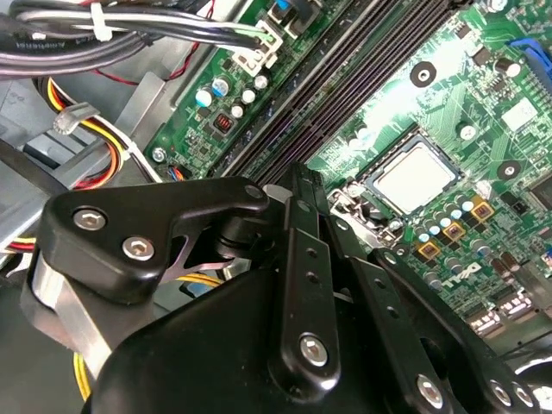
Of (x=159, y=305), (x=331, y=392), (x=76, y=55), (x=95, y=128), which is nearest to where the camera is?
(x=331, y=392)

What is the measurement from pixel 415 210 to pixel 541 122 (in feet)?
0.25

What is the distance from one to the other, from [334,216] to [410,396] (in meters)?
0.07

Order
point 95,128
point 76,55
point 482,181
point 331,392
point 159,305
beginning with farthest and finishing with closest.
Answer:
point 159,305, point 482,181, point 95,128, point 76,55, point 331,392

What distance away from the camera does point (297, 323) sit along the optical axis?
6.7cm

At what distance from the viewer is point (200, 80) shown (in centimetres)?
16.6

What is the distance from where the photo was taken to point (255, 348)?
0.07 m

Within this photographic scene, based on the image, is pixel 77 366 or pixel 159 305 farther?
pixel 159 305

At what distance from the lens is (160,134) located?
181 millimetres

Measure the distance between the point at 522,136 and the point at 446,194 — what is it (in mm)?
47

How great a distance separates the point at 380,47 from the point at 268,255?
4.42 inches

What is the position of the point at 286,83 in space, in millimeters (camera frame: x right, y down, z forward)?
(5, -57, 160)

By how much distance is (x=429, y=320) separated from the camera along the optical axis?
0.10 meters

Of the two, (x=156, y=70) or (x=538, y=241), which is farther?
(x=538, y=241)

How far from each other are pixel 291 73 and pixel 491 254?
170mm

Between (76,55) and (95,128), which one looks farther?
(95,128)

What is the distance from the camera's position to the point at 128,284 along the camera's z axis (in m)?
0.07

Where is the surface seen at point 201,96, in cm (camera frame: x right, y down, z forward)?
(-3.5, -5.2, 16.2)

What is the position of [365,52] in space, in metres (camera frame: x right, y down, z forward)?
(0.042, -0.071, 0.157)

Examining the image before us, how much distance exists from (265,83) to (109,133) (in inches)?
3.06

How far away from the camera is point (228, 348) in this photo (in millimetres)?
64

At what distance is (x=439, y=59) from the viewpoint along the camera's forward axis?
0.16m

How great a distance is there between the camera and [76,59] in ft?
0.35
